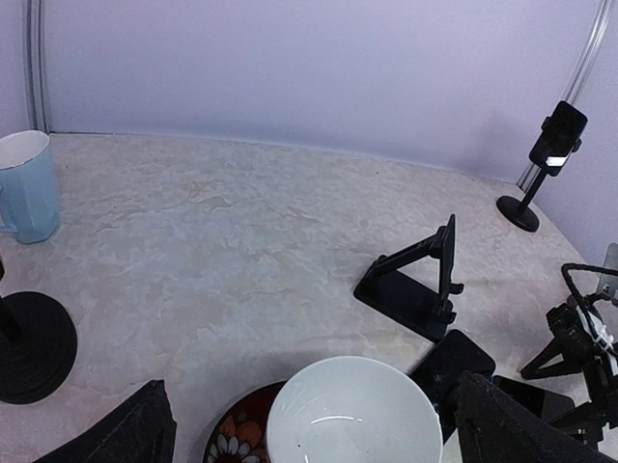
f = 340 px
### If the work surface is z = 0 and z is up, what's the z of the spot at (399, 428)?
4.7 cm

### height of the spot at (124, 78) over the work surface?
9.6 cm

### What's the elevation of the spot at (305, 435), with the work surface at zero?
2.6 cm

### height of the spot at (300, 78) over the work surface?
12.6 cm

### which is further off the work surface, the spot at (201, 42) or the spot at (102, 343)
the spot at (201, 42)

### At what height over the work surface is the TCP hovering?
17.6 cm

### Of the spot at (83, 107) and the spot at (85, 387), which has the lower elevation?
the spot at (85, 387)

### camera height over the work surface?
27.2 cm

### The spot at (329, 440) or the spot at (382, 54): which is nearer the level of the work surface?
the spot at (329, 440)

